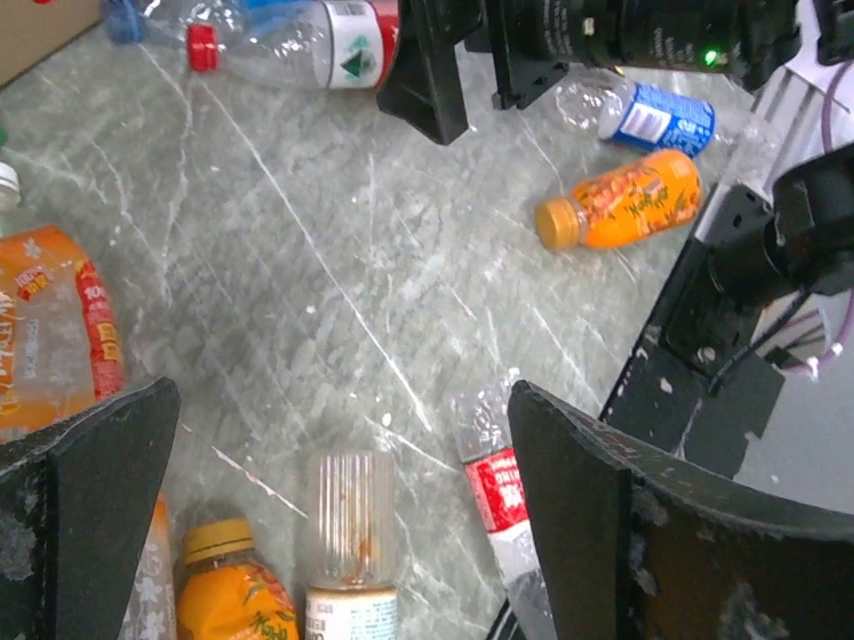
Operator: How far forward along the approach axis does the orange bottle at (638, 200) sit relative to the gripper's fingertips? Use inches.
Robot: 11 inches.
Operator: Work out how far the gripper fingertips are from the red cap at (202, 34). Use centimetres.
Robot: 37 centimetres.
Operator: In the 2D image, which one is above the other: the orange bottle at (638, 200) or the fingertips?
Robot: The orange bottle at (638, 200).
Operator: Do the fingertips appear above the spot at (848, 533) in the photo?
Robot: Yes.
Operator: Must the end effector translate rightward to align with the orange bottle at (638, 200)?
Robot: Yes.
